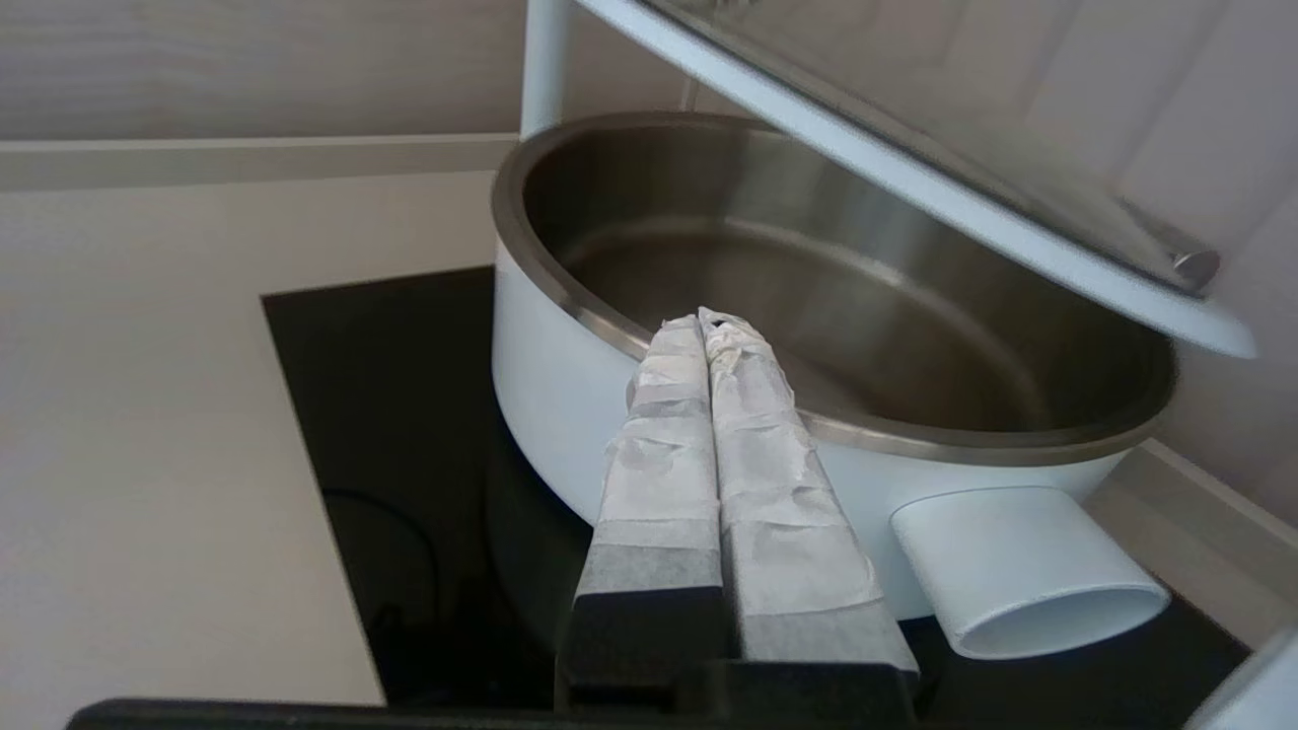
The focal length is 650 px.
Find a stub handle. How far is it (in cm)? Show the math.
Position in the image: (1023, 569)
Edges: (1015, 489), (1050, 653)
Size in the image = √((1050 − 1015)² + (653 − 489)²) = 168 px
Physical size ≈ 5.2 cm
Distance = focal length × physical size ÷ size in the image = 650 × 5.2 ÷ 168 = 20.1 cm
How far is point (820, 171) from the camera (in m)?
0.459
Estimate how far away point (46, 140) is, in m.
0.468
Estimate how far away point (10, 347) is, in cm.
31.9
